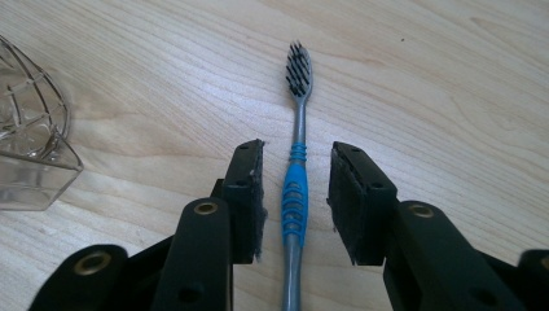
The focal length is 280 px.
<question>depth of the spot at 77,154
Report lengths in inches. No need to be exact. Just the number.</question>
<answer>6</answer>
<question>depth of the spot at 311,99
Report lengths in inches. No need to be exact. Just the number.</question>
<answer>6</answer>
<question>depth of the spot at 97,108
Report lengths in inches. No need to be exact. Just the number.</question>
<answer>6</answer>
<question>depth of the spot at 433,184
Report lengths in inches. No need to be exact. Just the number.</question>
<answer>6</answer>
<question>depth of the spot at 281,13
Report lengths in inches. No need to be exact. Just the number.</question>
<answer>7</answer>
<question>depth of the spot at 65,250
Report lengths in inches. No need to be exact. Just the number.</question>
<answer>5</answer>
